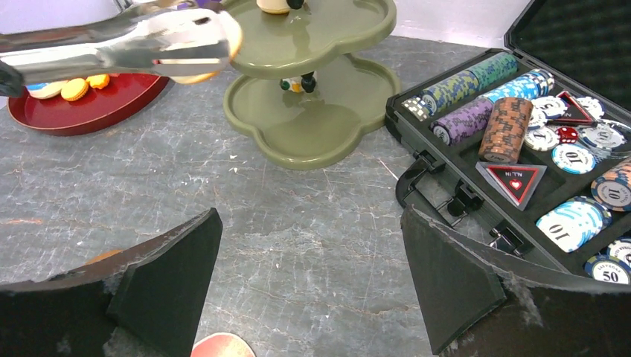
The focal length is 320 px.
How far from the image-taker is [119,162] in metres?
0.490

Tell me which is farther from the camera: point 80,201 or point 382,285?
point 80,201

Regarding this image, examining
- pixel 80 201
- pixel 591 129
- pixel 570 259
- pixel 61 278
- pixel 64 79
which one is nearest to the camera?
pixel 61 278

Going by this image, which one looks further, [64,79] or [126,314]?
[64,79]

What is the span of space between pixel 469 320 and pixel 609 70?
1.555ft

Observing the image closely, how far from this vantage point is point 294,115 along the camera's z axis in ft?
1.641

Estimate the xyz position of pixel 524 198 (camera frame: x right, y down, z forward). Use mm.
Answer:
(218, 19, 332)

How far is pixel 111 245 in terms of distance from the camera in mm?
409

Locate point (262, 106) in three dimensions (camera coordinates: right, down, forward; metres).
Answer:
(-0.083, -0.118, 0.519)

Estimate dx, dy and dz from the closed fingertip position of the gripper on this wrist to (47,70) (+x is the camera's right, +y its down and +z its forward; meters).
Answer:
(-0.162, -0.084, 0.046)

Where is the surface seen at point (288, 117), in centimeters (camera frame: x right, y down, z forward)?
(-4.0, -9.7, 49.9)

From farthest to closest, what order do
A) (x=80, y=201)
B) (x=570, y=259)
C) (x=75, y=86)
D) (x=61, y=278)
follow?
(x=75, y=86) > (x=80, y=201) > (x=570, y=259) > (x=61, y=278)

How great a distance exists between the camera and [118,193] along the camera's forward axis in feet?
1.495

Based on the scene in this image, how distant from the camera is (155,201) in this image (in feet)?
1.446

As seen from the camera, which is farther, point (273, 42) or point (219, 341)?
point (273, 42)

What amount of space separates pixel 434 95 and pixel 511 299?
0.383 metres

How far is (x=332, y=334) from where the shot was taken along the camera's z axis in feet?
1.062

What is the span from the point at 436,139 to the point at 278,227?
21.9 centimetres

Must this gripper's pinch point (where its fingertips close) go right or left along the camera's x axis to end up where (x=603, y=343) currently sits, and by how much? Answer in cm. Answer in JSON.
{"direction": "right", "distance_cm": 4.7}

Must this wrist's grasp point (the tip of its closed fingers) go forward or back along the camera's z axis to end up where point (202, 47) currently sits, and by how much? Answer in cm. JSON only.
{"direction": "forward", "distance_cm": 7.5}

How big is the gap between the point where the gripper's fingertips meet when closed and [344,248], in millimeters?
236

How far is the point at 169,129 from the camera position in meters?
0.520

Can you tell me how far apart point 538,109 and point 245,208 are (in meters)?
0.382

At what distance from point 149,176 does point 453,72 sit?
461mm

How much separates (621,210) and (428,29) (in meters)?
0.420

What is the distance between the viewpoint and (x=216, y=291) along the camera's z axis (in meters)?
0.361

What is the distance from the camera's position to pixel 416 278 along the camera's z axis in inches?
5.09
